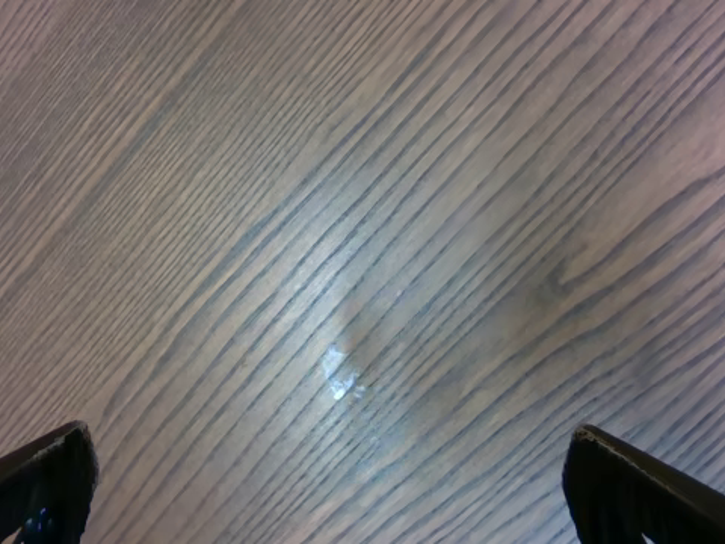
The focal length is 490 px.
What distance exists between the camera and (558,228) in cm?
22.1

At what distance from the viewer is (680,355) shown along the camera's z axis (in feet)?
0.699

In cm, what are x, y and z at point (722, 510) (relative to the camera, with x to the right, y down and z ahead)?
(4.5, 3.0, 6.5)

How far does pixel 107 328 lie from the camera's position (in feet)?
0.839

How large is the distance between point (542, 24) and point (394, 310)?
144 millimetres

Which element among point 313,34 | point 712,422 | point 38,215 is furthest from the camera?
point 38,215

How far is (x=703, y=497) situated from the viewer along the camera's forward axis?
68 mm

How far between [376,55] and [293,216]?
8.7 cm

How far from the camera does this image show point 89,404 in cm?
25.7

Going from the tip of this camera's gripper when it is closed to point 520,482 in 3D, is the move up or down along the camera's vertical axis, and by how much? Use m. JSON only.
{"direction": "down", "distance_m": 0.059}

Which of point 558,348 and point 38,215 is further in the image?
point 38,215

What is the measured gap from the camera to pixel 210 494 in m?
0.245

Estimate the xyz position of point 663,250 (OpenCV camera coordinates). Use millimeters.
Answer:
(126, -9, 214)

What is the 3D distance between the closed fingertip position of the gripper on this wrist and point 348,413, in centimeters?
14.4

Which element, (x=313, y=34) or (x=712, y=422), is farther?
(x=313, y=34)

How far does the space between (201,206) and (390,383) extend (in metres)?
0.130

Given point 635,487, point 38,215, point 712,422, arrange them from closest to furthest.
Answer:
point 635,487 → point 712,422 → point 38,215

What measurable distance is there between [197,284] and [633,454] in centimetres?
21.1

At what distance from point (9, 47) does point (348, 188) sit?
8.61 inches

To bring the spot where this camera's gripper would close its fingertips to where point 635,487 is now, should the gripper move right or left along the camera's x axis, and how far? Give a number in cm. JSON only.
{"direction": "right", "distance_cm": 4.8}

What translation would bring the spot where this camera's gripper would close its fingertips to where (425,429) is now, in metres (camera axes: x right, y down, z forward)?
(0.036, 0.038, 0.134)

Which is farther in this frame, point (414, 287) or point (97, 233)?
point (97, 233)

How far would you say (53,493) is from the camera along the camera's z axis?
0.078m

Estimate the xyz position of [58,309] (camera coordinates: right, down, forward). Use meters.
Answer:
(-0.170, 0.021, 0.261)

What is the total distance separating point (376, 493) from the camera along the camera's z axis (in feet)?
0.761

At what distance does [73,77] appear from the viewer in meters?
0.260
